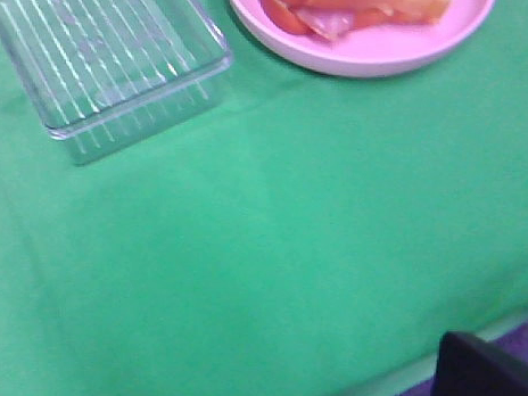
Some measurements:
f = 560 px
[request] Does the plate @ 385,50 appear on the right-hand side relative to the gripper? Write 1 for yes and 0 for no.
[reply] 1
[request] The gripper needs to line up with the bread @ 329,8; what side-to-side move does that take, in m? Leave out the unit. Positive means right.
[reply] +0.091
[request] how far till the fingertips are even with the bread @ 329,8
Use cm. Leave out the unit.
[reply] 33.4
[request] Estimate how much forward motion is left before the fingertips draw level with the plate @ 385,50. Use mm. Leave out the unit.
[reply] 340
